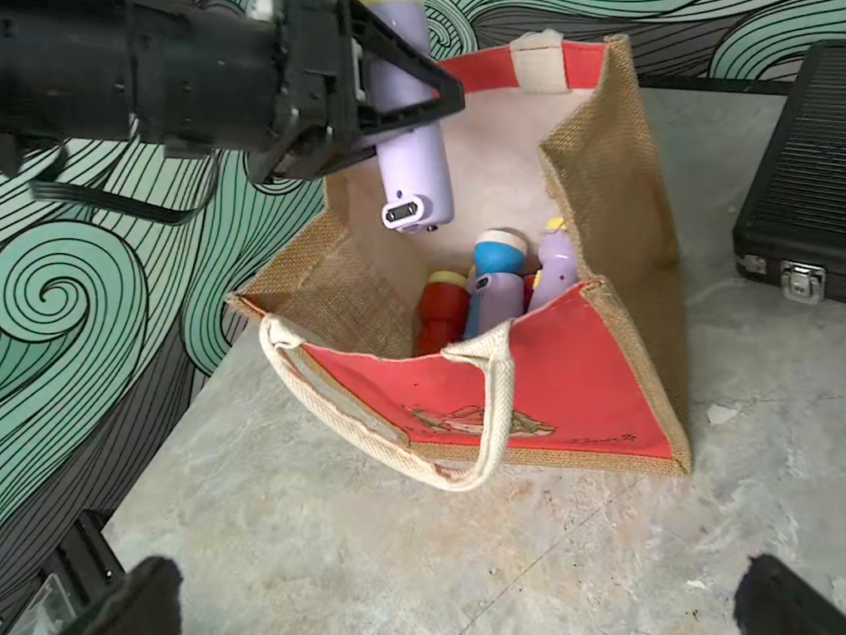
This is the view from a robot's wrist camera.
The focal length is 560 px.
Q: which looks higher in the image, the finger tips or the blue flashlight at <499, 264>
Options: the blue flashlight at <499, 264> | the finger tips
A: the blue flashlight at <499, 264>
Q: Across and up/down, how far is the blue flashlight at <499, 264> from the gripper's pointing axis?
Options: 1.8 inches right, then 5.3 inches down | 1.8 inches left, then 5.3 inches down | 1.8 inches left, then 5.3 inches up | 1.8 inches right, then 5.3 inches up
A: 1.8 inches right, then 5.3 inches down
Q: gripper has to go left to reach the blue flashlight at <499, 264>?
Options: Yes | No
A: No
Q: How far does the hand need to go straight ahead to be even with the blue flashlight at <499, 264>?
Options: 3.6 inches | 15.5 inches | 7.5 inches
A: 15.5 inches
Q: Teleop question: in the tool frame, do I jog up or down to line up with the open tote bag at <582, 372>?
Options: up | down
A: down
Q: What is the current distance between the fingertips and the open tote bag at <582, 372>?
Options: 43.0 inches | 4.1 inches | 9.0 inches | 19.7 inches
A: 9.0 inches
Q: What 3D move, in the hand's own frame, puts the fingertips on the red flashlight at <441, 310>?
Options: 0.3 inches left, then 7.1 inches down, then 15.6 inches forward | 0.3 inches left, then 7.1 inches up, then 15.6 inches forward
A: 0.3 inches left, then 7.1 inches down, then 15.6 inches forward
